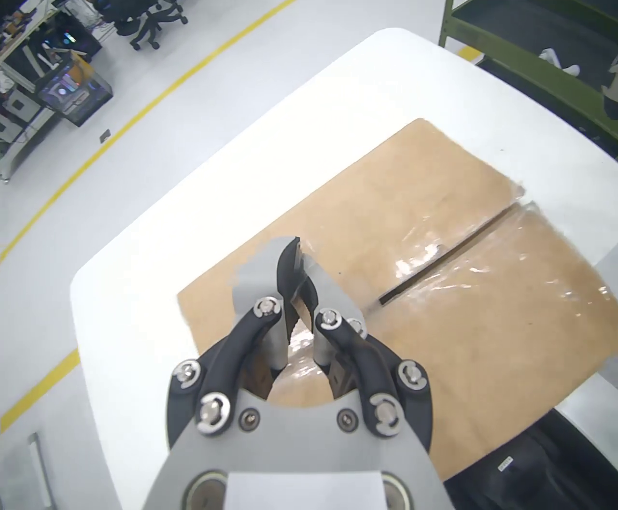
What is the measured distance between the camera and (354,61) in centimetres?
47.8

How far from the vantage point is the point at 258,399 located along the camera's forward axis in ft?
0.208

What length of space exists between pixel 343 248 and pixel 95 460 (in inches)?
67.45

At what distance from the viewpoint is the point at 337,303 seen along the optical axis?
9.8cm

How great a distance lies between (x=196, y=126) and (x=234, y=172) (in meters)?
1.357

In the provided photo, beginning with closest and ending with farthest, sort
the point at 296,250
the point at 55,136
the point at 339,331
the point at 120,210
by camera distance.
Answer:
the point at 339,331, the point at 296,250, the point at 120,210, the point at 55,136

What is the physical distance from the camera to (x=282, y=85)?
4.588 feet

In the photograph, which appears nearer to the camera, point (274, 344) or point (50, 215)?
point (274, 344)

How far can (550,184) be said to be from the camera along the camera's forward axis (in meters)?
0.312

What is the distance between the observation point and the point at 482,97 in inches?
14.84

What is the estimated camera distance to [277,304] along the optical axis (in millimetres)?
90

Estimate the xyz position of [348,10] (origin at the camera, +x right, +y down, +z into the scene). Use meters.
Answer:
(0.322, -1.683, 1.452)

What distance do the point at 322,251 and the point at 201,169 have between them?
1.444ft

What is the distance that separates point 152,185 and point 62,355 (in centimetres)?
117.4

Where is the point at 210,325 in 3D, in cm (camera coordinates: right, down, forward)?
(-8.8, 6.6, 22.2)

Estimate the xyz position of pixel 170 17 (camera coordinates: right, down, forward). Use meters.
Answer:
(-1.222, -2.243, 1.947)

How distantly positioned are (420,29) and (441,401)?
6.239ft

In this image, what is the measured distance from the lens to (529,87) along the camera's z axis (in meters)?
0.789

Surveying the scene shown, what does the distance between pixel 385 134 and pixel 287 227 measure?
31.5 cm

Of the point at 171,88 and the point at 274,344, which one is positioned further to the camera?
the point at 171,88

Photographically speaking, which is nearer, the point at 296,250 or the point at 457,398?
the point at 296,250

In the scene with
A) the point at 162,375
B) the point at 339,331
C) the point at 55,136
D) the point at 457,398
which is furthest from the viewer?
the point at 55,136

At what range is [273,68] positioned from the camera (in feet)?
4.806
